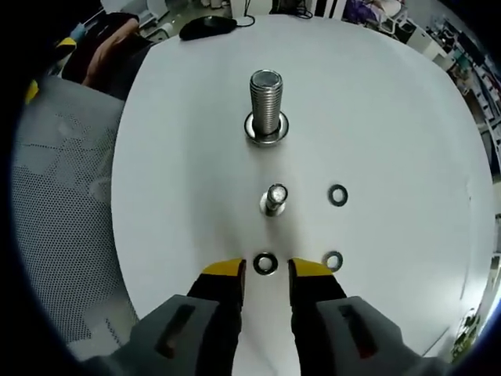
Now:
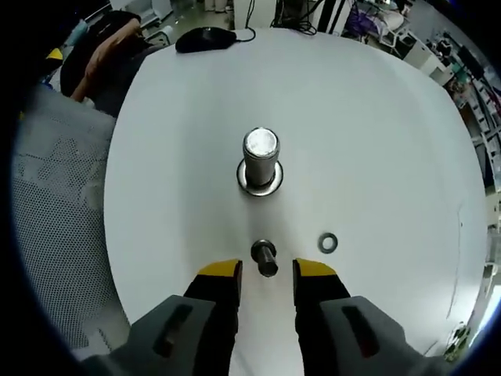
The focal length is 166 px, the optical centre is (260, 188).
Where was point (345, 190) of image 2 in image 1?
[350, 144]
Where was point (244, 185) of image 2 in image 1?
[252, 135]
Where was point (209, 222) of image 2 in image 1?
[217, 176]
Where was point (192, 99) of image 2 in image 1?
[199, 75]
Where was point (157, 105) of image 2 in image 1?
[166, 84]
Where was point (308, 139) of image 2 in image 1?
[309, 101]
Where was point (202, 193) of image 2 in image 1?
[211, 149]
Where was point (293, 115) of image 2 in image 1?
[294, 82]
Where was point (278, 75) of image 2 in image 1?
[277, 52]
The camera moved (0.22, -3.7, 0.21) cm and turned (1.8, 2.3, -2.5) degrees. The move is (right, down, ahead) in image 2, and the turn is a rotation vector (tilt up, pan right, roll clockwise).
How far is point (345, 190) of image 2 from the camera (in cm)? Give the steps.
In image 1: (350, 144)
Lens distortion: too large to triangulate
Depth ≈ 14.5 cm
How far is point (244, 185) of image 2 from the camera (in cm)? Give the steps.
In image 1: (252, 135)
Lens distortion: small
With the camera's turn undone = (252, 135) rotated by (-1.8, -2.3, 2.5) degrees = (248, 140)
Shift in y = 140 - 185 = -45 px
Pixels from centre = 140 - 188 = -48 px
Depth = (focal length · move down - pixels from centre · move ahead) / shift = (166 · (-3.7) - (-48) · 0.21) / (-45) = (-614.2 - (-10.08)) / (-45) = -604.12 / (-45) = 13.4 cm
